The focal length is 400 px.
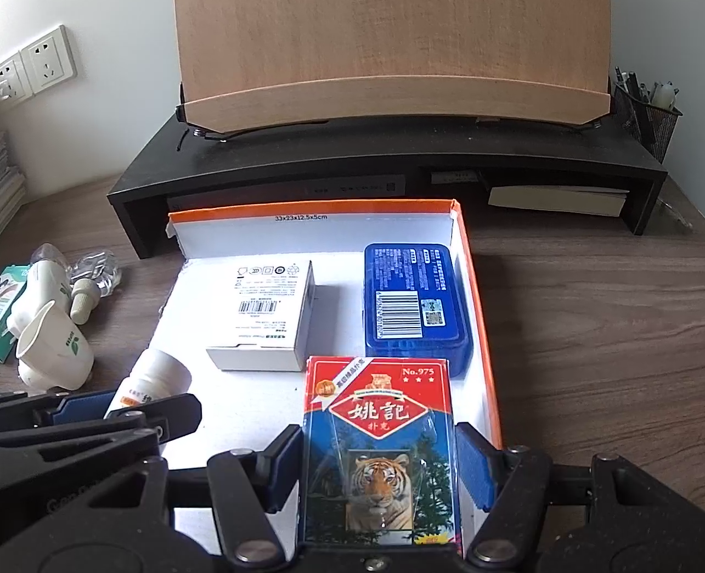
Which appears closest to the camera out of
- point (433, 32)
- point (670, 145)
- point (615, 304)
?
point (615, 304)

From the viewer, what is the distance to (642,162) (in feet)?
0.951

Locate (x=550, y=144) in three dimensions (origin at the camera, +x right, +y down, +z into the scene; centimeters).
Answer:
(16.2, -12.3, 30.2)

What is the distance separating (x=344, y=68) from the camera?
12.44 inches

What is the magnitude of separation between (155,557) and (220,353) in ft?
0.664

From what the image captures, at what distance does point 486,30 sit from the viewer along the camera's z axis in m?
0.291

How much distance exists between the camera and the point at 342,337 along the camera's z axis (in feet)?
0.883

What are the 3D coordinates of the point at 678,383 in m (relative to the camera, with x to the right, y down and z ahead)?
(0.234, 0.062, 0.219)

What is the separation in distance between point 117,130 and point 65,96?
0.106m

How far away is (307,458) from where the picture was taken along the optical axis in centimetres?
12.7

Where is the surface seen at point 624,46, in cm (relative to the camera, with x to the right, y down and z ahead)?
(33.9, -32.7, 37.6)

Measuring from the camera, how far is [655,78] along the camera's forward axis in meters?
0.397

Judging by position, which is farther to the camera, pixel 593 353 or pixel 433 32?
pixel 433 32

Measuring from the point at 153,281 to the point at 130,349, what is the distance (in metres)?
0.074

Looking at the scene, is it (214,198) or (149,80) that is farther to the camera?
(149,80)

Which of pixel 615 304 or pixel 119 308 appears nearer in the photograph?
pixel 615 304

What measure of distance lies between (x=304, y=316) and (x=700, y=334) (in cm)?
31.7

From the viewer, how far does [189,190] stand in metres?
0.321

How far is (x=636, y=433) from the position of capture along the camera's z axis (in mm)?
200

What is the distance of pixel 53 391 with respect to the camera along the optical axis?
0.258m

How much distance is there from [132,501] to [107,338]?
0.880ft

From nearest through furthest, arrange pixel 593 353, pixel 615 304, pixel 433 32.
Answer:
pixel 593 353
pixel 615 304
pixel 433 32

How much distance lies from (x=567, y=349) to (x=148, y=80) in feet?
1.790
